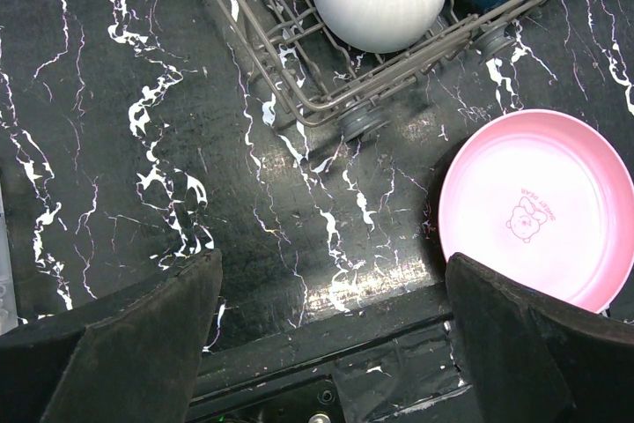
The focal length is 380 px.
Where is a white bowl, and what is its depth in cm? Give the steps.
Pixel: (379, 25)
Endpoints: (328, 26), (430, 26)
Apparent size = 430 - 328 = 102 px
Real size ≈ 8.4 cm
Distance = focal length * real size / apparent size = 380 * 8.4 / 102 = 31.3 cm
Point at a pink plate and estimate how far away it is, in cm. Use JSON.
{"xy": [538, 204], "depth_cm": 36.1}
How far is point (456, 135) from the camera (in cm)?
35.6
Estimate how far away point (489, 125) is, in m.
0.33
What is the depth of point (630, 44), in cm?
39.1
